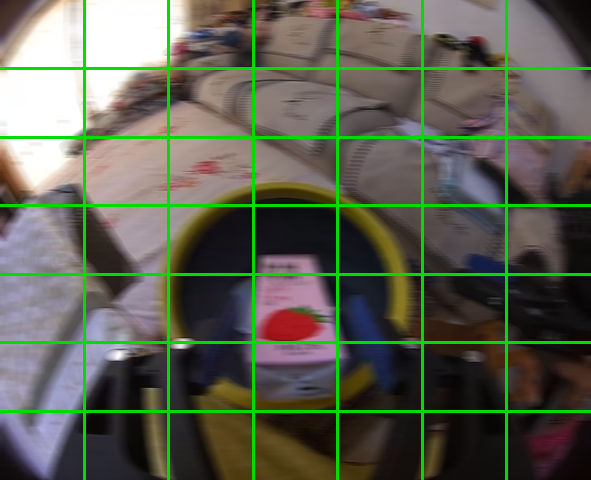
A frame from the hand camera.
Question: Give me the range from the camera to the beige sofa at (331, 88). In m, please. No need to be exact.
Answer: 1.07 m

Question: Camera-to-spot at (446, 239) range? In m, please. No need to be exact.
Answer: 0.64 m

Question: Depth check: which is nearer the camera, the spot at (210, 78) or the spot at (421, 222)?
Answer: the spot at (421, 222)

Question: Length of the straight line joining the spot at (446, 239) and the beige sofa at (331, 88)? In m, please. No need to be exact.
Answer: 1.02 m

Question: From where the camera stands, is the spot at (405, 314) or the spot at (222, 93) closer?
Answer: the spot at (405, 314)

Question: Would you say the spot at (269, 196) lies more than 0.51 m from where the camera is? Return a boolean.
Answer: false

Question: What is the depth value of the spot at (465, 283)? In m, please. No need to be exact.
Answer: 0.12 m

